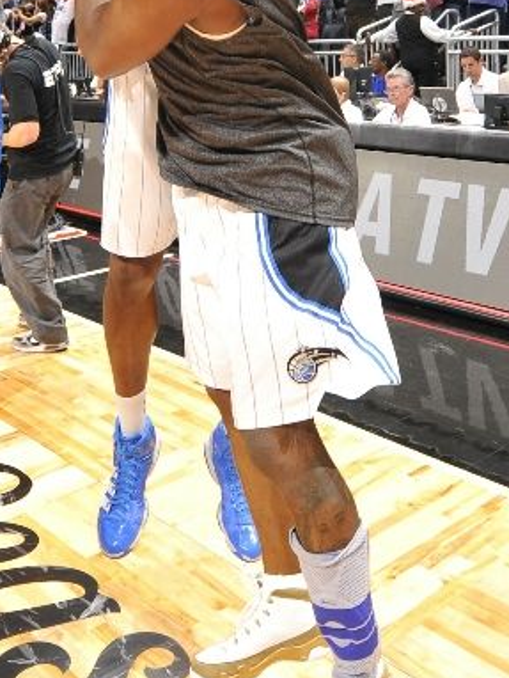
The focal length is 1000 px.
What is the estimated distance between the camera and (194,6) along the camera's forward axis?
1.59 metres

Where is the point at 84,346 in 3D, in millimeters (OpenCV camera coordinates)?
(-885, 30, 5247)

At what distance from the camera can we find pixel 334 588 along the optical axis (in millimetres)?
1870

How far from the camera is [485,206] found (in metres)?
5.19

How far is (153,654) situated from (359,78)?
7506 mm

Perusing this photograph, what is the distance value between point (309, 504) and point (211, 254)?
1.57 ft

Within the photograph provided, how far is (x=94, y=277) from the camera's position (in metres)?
6.66

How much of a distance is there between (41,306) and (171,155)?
11.2ft

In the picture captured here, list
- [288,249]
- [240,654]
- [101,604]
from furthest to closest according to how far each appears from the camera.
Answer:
[101,604] > [240,654] > [288,249]

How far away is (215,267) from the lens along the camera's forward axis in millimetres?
1795

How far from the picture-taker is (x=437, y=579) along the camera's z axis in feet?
9.34

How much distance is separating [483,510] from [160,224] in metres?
1.48

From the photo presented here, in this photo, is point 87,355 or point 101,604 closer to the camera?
point 101,604

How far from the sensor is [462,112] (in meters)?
6.62

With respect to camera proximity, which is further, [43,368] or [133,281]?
[43,368]

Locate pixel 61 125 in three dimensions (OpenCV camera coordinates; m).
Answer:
(-1.02, -1.12, 5.15)

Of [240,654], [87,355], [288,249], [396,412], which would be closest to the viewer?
[288,249]

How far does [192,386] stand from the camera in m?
4.46

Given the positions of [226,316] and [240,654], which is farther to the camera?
[240,654]

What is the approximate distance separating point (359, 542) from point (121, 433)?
107 centimetres

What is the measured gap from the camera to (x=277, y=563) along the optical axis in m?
2.34

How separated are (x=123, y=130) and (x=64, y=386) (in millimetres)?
2443

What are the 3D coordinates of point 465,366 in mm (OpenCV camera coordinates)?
(987, 118, 4736)
